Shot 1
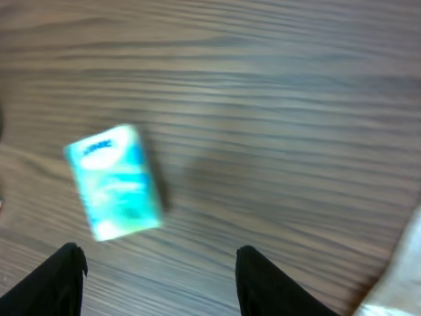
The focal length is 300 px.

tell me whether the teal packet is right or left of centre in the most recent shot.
left

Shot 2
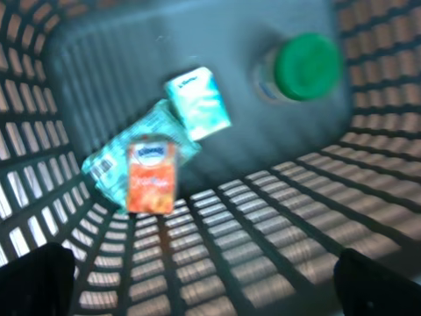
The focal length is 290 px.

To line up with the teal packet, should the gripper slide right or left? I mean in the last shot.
left

